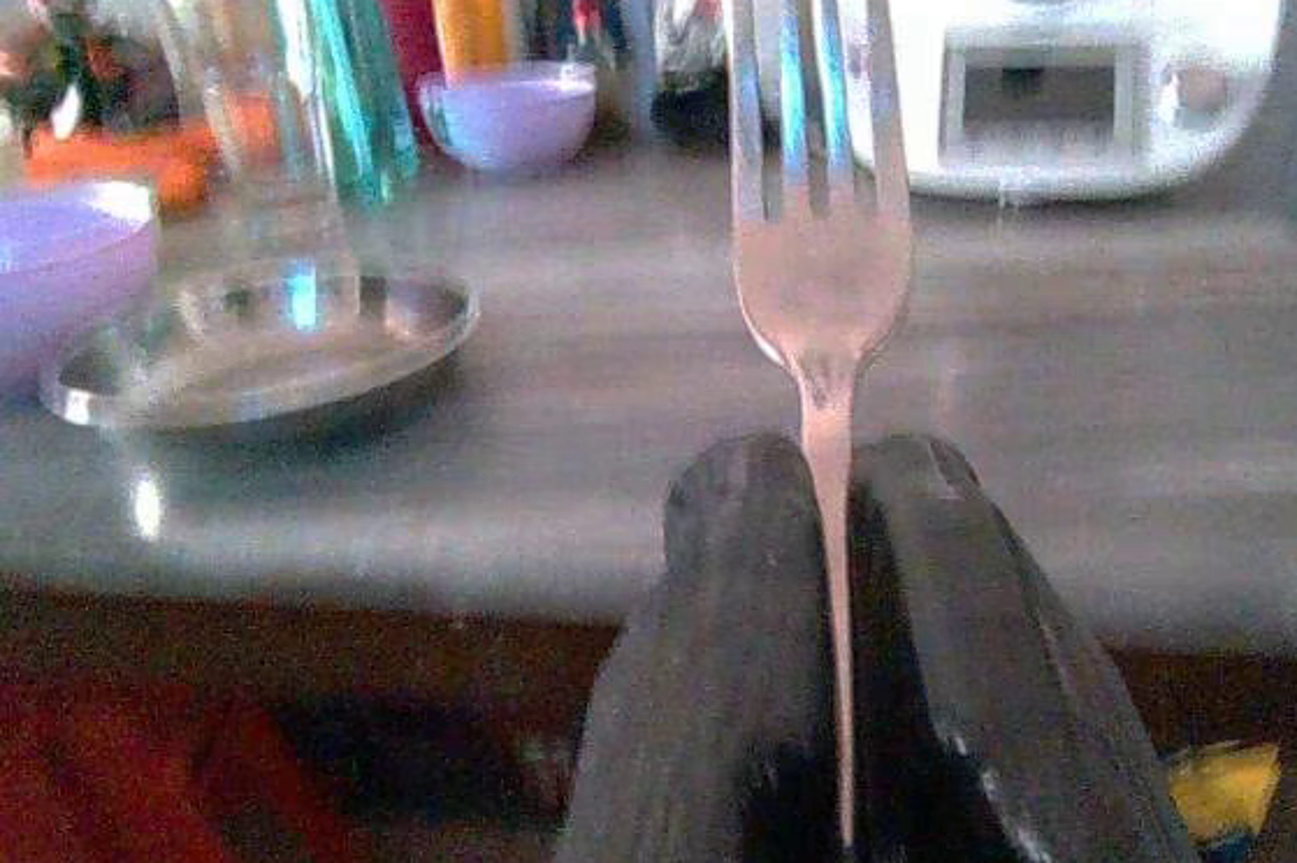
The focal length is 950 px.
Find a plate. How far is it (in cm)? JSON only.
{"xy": [291, 344], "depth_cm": 40.6}
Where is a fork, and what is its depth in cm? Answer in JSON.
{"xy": [822, 254], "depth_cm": 11.9}
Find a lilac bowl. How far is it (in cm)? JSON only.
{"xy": [63, 277], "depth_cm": 36.5}
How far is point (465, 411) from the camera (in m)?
0.362
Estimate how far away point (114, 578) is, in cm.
29.4
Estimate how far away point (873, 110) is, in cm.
12.4
